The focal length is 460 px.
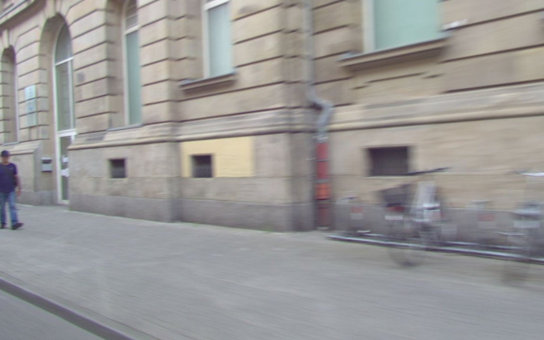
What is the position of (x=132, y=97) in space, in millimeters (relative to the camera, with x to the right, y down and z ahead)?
(-3792, -1919, 12832)

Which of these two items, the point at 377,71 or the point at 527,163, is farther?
the point at 377,71

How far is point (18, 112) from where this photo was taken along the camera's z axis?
18.8 metres

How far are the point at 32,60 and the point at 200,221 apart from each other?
1030cm

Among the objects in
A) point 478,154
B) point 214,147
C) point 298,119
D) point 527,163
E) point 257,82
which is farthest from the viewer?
point 214,147

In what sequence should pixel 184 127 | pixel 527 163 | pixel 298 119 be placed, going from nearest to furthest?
pixel 527 163, pixel 298 119, pixel 184 127

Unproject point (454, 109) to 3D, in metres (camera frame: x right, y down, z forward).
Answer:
(2.70, -0.87, 6.65)

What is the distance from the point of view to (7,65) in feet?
61.2

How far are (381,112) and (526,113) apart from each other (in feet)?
7.54

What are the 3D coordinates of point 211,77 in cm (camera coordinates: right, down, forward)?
(-135, -200, 1042)

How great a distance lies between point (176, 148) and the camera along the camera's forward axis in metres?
10.3

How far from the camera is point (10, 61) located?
61.2 feet

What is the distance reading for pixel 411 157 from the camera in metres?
7.47

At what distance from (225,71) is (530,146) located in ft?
22.0

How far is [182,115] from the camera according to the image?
10.7 meters

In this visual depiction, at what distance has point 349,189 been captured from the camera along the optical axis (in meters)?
7.90

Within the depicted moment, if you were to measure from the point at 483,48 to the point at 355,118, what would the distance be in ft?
7.53

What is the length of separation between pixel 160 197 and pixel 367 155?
16.4ft

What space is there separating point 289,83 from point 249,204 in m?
2.31

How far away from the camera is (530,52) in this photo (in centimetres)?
605

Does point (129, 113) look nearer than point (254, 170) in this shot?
No

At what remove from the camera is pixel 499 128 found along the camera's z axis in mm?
6117

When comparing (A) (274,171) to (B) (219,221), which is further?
(B) (219,221)
